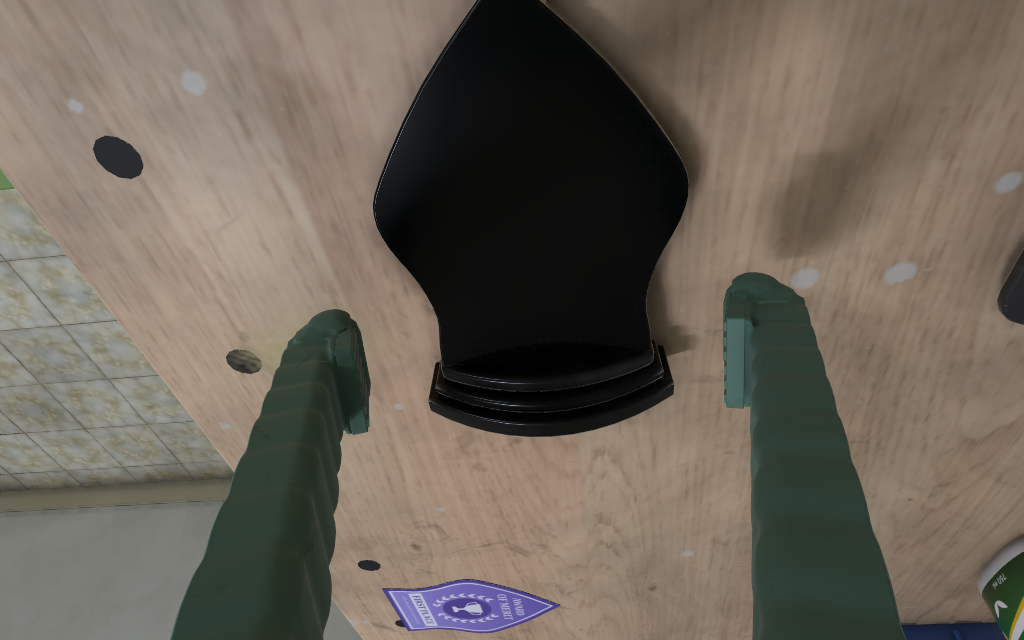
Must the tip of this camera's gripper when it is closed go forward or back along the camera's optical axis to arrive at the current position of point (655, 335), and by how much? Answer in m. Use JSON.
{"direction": "forward", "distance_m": 0.064}

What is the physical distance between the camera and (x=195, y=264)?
27.1 centimetres

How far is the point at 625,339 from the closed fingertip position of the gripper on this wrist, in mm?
54

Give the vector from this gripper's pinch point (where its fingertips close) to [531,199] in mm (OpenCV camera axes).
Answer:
(-4, -55, -8)

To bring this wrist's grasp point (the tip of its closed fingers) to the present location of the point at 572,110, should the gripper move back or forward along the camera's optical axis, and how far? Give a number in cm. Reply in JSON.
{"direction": "back", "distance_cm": 3.0}

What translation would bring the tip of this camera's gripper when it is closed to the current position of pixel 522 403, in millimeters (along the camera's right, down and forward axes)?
(-6, 31, 35)

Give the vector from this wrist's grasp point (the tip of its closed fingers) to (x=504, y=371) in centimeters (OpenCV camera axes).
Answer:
(-1.5, 1.7, 3.9)

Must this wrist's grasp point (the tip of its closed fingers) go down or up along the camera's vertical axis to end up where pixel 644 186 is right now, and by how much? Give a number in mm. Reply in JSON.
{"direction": "up", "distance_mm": 59}

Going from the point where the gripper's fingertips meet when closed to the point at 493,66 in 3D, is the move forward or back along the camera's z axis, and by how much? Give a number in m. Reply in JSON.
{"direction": "back", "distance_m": 0.038}

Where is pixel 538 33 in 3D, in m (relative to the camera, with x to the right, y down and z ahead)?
(0.009, -0.094, 0.189)

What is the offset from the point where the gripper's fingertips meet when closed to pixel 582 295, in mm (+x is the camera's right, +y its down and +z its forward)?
(20, -18, 20)

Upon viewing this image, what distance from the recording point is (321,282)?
277mm

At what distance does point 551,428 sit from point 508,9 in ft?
0.569

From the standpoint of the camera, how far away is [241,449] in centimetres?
36.8

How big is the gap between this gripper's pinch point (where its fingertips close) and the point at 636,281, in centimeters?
5.1

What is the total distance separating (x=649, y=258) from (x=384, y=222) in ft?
0.361

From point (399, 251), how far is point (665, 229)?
0.110 metres

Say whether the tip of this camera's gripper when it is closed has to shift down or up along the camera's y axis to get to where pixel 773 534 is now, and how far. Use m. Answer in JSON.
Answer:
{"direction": "down", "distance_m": 0.027}

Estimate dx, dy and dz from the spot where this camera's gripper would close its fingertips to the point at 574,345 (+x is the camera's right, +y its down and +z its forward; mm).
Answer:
(18, 4, 37)

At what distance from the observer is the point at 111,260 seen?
27.0 cm
